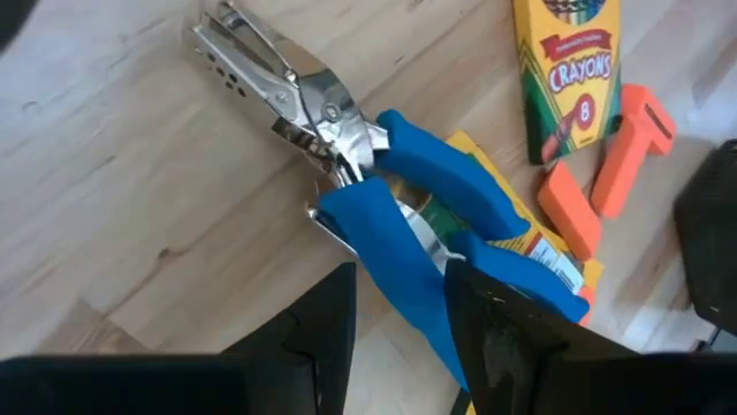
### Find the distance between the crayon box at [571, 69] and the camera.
Approximately 180 mm

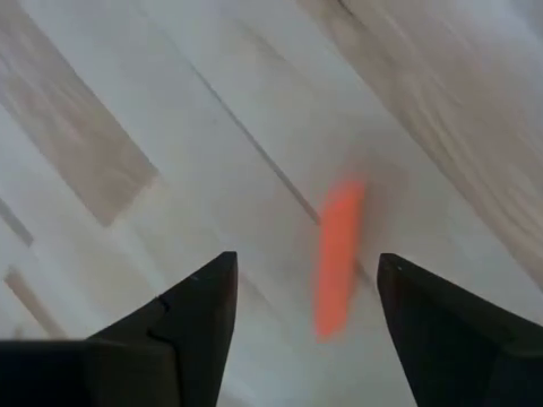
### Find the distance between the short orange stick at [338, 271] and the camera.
Approximately 146 mm

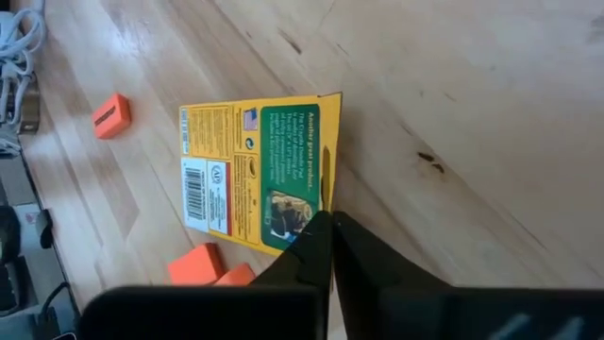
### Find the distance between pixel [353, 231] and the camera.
Approximately 85 mm

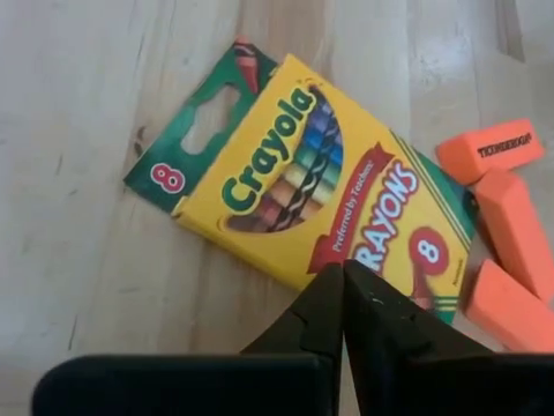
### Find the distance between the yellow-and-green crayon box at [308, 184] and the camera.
Approximately 118 mm

